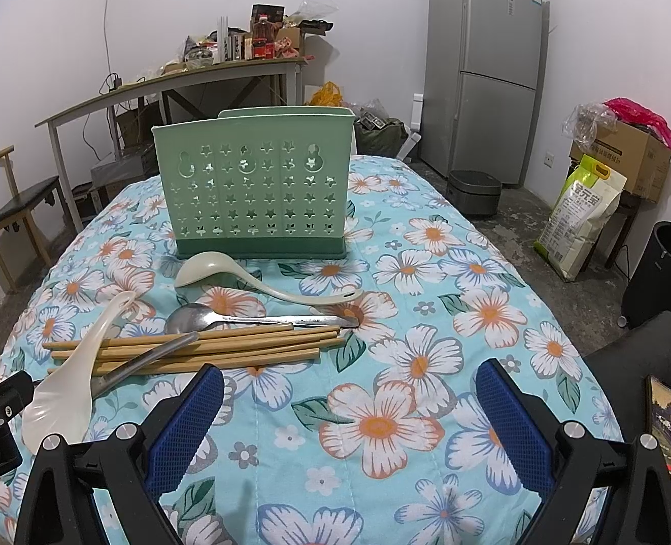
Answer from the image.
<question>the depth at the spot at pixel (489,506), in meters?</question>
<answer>About 0.119 m.</answer>
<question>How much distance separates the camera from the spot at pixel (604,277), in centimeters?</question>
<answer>It's 110.3 cm away.</answer>
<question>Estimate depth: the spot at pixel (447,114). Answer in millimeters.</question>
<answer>Approximately 1738 mm.</answer>
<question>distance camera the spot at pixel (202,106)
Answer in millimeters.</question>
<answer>Estimated at 1735 mm.</answer>
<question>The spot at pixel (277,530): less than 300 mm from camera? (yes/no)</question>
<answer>Yes.</answer>
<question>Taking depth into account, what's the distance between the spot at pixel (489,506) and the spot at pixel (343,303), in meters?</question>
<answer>Straight line: 0.186 m.</answer>
